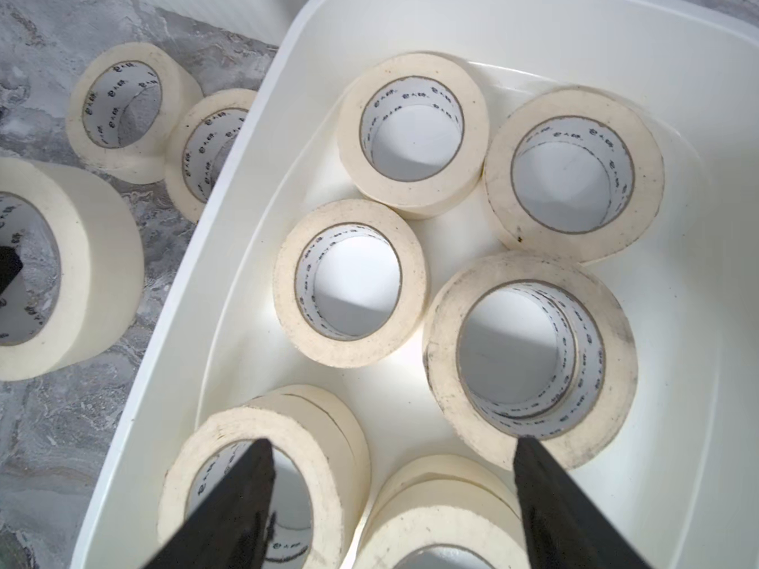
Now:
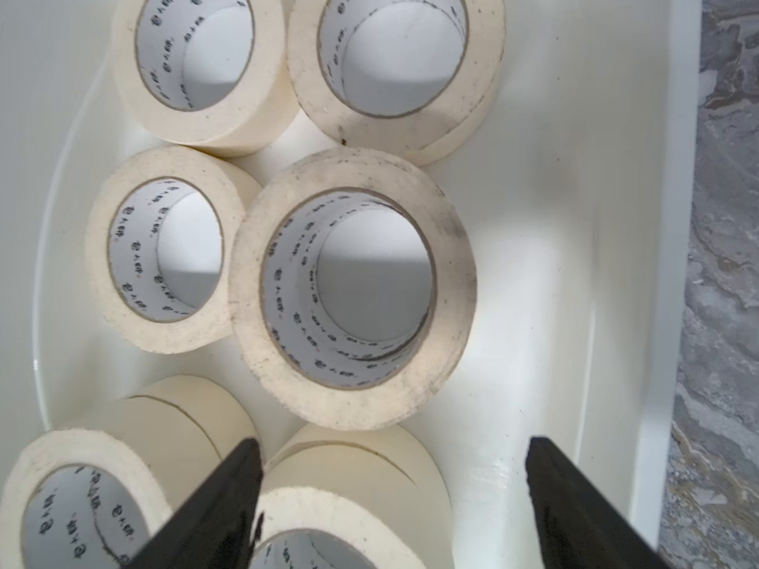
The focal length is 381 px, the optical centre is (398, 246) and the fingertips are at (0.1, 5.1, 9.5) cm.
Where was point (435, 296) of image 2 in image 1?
[600, 382]
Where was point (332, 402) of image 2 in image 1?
[503, 445]
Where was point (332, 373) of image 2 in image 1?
[495, 420]
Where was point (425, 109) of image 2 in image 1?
[589, 233]
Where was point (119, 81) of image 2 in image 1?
[337, 140]
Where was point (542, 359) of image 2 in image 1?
[640, 455]
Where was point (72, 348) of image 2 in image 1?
[233, 339]
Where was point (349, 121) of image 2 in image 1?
[527, 225]
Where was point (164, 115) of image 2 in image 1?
[373, 177]
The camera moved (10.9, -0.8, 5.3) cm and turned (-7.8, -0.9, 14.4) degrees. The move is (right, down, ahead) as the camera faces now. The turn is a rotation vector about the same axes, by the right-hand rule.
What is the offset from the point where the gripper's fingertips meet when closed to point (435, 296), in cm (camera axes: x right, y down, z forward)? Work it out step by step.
Match in image 1: (600, 382)
Lens distortion: small
With the camera's turn undone = (600, 382) rotated by (7.8, 0.9, -14.4) degrees = (622, 274)
Shift in x = 622 - 435 = 187 px
Pixels from centre = 622 - 398 = 224 px
Depth = (focal length * move right - pixels from centre * move ahead) / shift = (381 * 10.9 - 224 * 5.3) / 187 = (4152.9 - 1187.2) / 187 = 2965.7 / 187 = 15.9 cm
Right of the camera = (x - centre x) * depth / focal length = (435 - 398) * 15.9 / 381 = 1.5 cm
Down from the camera = (y - centre y) * depth / focal length = (296 - 246) * 15.9 / 381 = 2.1 cm
From the fingertips = (right, down, depth) - fingertips = (1.5, 2.1, 15.9) - (0.1, 5.1, 9.5) = (1.4, -3.0, 6.4) cm
Is that point where the fingertips would close? no
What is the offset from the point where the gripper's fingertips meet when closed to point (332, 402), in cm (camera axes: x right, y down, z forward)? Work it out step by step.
Match in image 1: (503, 445)
Lens distortion: small
With the camera's turn undone = (503, 445) rotated by (7.8, 0.9, -14.4) degrees = (541, 354)
Shift in x = 541 - 332 = 209 px
Pixels from centre = 541 - 398 = 143 px
Depth = (focal length * move right - pixels from centre * move ahead) / shift = (381 * 10.9 - 143 * 5.3) / 209 = (4152.9 - 757.9) / 209 = 3395 / 209 = 16.2 cm
Right of the camera ~ -2.8 cm
Down from the camera ~ 6.2 cm
From the fingertips = (right, down, depth) - fingertips = (-2.8, 6.2, 16.2) - (0.1, 5.1, 9.5) = (-2.9, 1.1, 6.7) cm
Is that point where the fingertips would close? no
